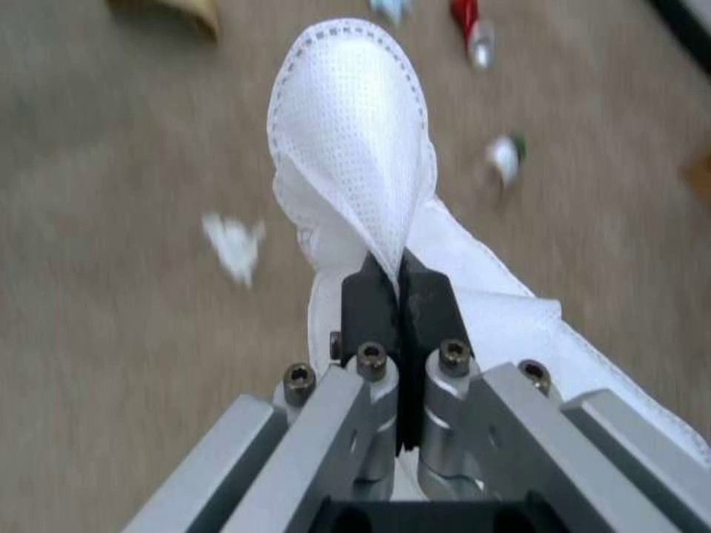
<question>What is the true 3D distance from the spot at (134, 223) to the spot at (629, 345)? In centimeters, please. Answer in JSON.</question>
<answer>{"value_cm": 77.5}</answer>
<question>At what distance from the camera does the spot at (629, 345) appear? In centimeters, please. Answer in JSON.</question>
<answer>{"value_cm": 60.5}</answer>
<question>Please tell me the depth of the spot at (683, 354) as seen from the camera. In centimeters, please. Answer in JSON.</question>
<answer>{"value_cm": 62.8}</answer>
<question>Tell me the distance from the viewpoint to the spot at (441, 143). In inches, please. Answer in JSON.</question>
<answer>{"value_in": 25.0}</answer>
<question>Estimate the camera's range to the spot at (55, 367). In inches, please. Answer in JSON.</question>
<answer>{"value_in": 15.9}</answer>
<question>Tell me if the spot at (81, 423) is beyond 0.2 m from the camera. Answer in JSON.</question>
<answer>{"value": true}</answer>
